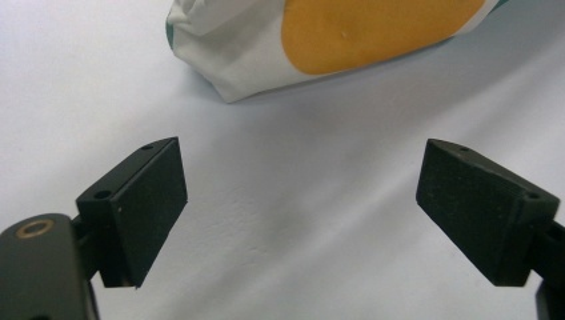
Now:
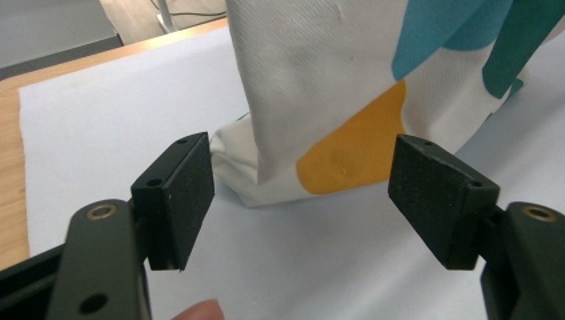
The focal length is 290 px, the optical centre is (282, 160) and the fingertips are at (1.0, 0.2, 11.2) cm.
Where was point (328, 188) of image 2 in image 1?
[325, 63]
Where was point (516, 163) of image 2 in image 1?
out of view
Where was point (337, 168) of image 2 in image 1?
[335, 31]
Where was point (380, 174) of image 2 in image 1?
[393, 34]
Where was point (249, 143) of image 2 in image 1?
[216, 2]
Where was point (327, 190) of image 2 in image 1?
[324, 65]
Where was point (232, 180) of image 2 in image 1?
[203, 64]
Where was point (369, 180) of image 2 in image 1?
[380, 46]
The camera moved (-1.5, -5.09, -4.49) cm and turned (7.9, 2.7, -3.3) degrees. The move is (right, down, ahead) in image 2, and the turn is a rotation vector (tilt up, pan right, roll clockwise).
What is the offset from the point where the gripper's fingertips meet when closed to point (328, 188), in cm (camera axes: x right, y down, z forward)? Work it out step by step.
In image 1: (325, 63)
Lens distortion: small
Without the rotation = (325, 63) rotated by (-7.9, -2.7, 3.3) degrees = (314, 108)
Disparity in y = 108 - 188 = -80 px
Pixels from centre = 108 - 160 = -52 px
Depth = (focal length × move down - pixels from centre × move ahead) / disparity = (290 × (-5.09) - (-52) × (-4.49)) / (-80) = (-1476.1 - 233.48) / (-80) = -1709.58 / (-80) = 21.4 cm
Right of the camera = (x - centre x) × depth / focal length = (328 - 282) × 21.4 / 290 = 3.4 cm
Down from the camera = (y - centre y) × depth / focal length = (188 - 160) × 21.4 / 290 = 2.1 cm
Offset = (right, down, depth) - fingertips = (3.4, 2.1, 21.4) - (1.0, 0.2, 11.2) = (2.4, 1.9, 10.2) cm
Between the fingers? no
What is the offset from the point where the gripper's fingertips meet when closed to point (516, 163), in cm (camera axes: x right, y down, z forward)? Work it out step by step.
In image 1: out of view, so can't triangulate
Depth ≈ 26.6 cm
Right of the camera ≈ 21.7 cm
Down from the camera ≈ 0.3 cm
Offset = (right, down, depth) - fingertips = (21.7, 0.3, 26.6) - (1.0, 0.2, 11.2) = (20.7, 0.1, 15.4) cm
Between the fingers? no
